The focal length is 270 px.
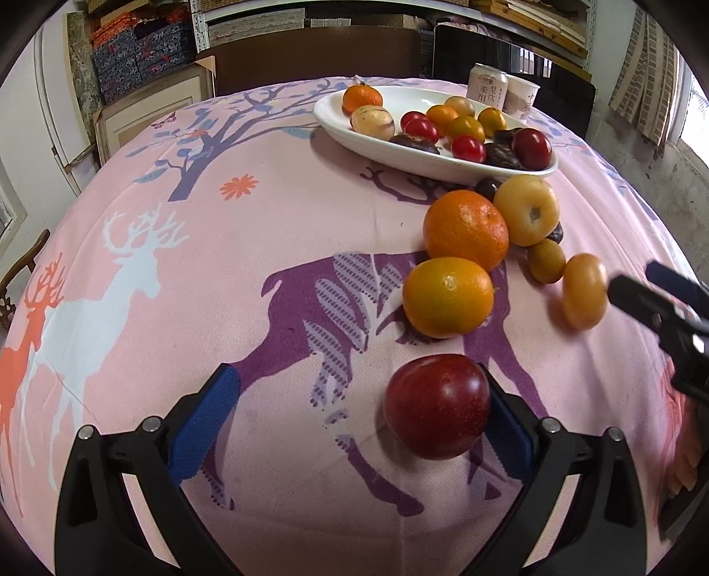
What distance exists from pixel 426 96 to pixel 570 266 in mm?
320

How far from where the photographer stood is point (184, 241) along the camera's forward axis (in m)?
0.164

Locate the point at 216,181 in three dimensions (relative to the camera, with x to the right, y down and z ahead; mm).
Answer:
(-118, -97, 205)

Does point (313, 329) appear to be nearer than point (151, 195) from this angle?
Yes

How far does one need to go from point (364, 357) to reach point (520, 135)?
0.779 feet

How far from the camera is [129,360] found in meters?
0.110

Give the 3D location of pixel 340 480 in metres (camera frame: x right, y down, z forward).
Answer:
(-0.004, 0.074, 0.088)

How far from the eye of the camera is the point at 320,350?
122 millimetres

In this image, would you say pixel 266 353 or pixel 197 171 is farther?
pixel 197 171

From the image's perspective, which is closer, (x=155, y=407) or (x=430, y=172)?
(x=155, y=407)

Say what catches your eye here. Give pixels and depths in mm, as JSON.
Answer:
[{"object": "pink tablecloth", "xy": [275, 222], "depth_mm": 171}, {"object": "white plate", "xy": [337, 126], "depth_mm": 181}]

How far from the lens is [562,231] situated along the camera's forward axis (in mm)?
147

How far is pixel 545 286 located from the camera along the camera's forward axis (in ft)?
0.467

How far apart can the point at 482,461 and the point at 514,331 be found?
7.0cm

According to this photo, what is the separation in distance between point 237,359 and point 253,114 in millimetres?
343

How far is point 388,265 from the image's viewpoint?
15.0 cm

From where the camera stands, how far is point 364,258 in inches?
6.01

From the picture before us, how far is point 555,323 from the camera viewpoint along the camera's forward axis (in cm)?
12.7
